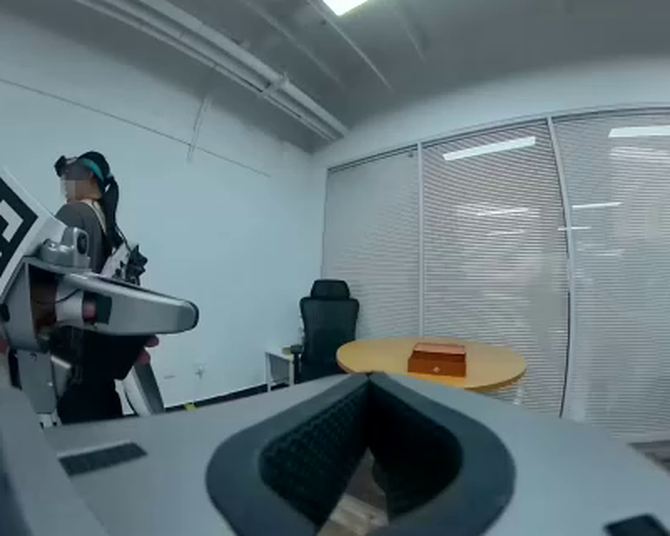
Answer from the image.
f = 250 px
Judging from the image, how far is the spot at pixel x=430, y=166 from the spot at pixel x=174, y=373, in metres?
Answer: 2.66
Between the spot at pixel x=258, y=356 and the spot at pixel x=517, y=261, which is at greater depth?
Answer: spot at pixel x=258, y=356
distance from camera to the spot at pixel x=398, y=281, in metres?
Answer: 2.08
Tell me how far it is between the spot at pixel x=398, y=281 and the spot at pixel x=258, y=356. Measure in metres.
Answer: 1.49
